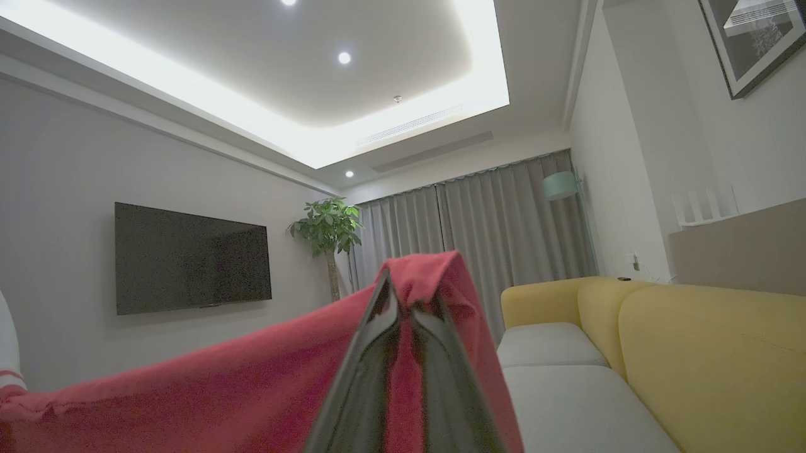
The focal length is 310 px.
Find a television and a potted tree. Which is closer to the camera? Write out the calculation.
Television: pixel (191, 258), depth ~ 232.9 cm
Potted tree: pixel (325, 228), depth ~ 352.2 cm
Compare the depths: 232.9 < 352.2
Closer to the camera: television
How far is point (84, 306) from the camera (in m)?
1.732
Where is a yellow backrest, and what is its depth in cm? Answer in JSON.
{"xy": [712, 338], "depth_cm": 61.8}
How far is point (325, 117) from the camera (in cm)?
315.1
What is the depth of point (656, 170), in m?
1.501
